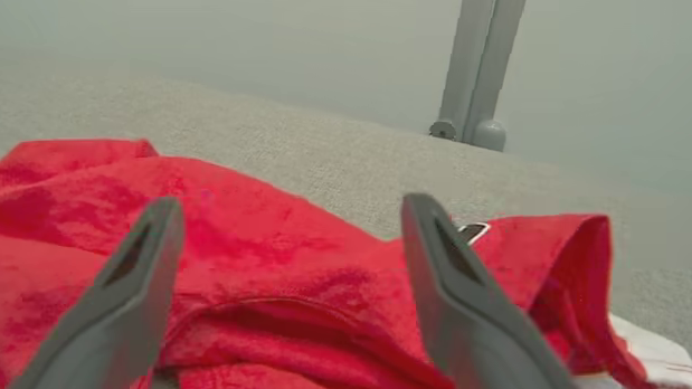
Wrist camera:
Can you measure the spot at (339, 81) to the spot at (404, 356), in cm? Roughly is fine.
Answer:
60 cm
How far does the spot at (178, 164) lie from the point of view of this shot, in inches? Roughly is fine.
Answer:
11 in
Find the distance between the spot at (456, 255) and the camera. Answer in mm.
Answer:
96 mm
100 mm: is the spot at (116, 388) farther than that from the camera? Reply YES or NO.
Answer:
NO
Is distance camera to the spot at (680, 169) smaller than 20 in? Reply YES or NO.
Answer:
NO
